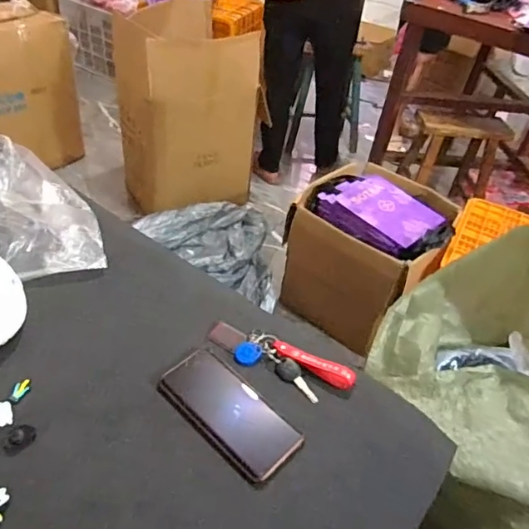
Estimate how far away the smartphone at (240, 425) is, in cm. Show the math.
Edges: (176, 364), (283, 466)
Real size parallel to the image plane ~ 16.1 cm
Apparent size = sqrt((283 - 176)**2 + (466 - 364)**2) = 148 px
Focal length ~ 480 px
Distance from the camera = focal length * real size / apparent size = 480 * 16.1 / 148 = 52.2 cm
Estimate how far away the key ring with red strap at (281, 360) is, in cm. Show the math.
Edges: (209, 333), (350, 392)
Real size parallel to the image plane ~ 18.4 cm
Apparent size = sqrt((350 - 209)**2 + (392 - 333)**2) = 153 px
Distance from the camera = focal length * real size / apparent size = 480 * 18.4 / 153 = 57.7 cm
